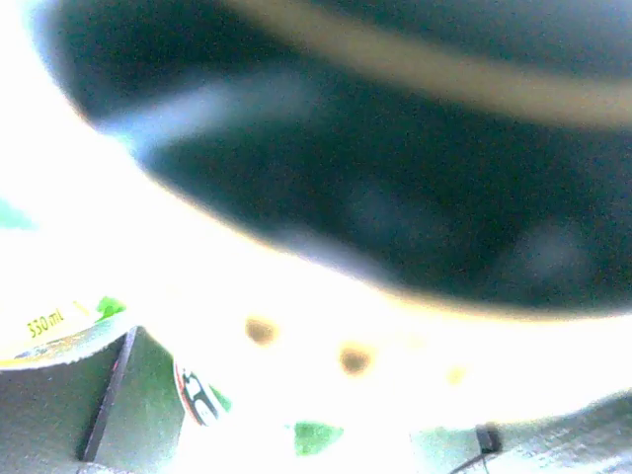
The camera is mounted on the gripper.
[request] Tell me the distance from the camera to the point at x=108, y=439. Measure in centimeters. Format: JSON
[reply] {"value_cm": 7.5}
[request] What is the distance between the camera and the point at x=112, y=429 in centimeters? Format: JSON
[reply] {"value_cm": 7.6}
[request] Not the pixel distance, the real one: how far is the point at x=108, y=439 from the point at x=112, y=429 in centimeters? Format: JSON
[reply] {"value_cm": 0.2}
